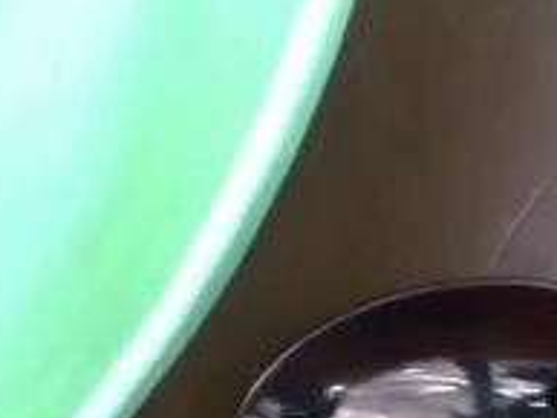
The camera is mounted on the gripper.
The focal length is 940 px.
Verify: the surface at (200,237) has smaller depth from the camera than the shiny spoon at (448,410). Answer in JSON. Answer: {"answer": true}
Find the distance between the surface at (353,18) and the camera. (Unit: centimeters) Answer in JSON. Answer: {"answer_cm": 14.1}
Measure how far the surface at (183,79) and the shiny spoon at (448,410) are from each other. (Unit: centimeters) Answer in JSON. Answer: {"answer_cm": 5.9}
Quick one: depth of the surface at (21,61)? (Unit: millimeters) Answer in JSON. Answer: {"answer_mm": 154}
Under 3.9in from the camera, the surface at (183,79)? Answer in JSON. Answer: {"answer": false}
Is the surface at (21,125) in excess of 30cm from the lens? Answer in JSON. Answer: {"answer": false}
